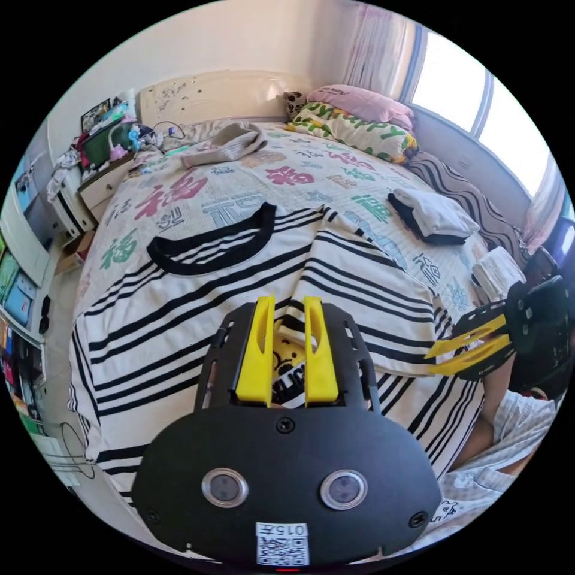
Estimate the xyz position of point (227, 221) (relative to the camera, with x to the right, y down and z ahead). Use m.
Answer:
(-0.116, -0.128, 0.274)

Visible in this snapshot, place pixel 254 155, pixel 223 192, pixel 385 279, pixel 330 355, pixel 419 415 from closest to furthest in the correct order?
1. pixel 330 355
2. pixel 419 415
3. pixel 385 279
4. pixel 223 192
5. pixel 254 155

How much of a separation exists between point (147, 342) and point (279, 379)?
0.174 meters

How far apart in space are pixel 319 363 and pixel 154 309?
22.1 centimetres

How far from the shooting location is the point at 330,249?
26.4cm

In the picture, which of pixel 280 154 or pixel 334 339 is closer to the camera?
pixel 334 339

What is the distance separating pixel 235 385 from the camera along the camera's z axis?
6.3 cm

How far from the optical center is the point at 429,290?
25.1cm

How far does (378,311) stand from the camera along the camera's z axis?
0.220 m

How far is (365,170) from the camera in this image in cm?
51.7

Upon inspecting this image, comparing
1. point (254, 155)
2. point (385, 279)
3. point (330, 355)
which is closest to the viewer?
point (330, 355)

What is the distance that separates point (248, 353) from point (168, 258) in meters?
0.220

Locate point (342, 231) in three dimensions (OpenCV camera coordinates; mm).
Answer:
(92, -112, 286)

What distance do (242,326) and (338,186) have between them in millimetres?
457

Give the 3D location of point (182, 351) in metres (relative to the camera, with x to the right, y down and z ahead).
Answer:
(-0.127, 0.067, 0.165)

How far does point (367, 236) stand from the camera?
0.278 meters

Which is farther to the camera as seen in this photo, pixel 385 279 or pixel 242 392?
pixel 385 279

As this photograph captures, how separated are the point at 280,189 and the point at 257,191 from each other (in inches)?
2.09

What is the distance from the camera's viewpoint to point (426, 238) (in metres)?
0.322

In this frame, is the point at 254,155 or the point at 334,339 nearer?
the point at 334,339

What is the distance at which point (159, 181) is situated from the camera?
385 millimetres

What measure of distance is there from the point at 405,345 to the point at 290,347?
16.2 cm

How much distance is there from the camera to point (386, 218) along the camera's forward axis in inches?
13.48
